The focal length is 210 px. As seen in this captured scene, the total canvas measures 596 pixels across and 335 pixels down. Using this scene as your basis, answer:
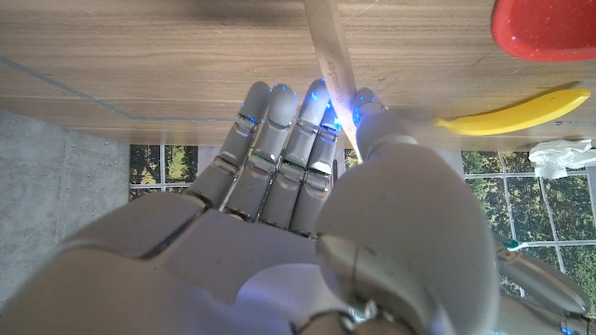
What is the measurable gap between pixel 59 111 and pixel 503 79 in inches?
28.39

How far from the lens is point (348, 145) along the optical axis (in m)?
0.620

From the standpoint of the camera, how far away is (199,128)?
48.8 cm

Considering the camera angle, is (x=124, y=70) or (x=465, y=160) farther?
(x=465, y=160)

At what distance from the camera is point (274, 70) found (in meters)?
0.249

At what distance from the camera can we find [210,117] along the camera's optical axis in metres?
0.411

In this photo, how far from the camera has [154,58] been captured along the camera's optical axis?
230 millimetres

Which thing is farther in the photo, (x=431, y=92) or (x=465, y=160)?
(x=465, y=160)

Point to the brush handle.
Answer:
(331,46)

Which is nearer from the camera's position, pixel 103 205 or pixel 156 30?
pixel 156 30

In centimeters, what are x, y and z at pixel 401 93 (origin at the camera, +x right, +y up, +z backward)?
(14.3, 10.7, -29.8)

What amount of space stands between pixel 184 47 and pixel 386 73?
22.4 centimetres

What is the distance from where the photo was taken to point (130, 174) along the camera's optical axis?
680 mm

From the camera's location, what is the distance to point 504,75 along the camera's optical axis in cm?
24.9

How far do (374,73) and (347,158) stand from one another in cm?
42.1

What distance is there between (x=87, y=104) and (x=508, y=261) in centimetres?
64.1

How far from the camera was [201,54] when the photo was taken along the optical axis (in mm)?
222

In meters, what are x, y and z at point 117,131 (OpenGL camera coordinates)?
(-0.464, 0.100, -0.527)
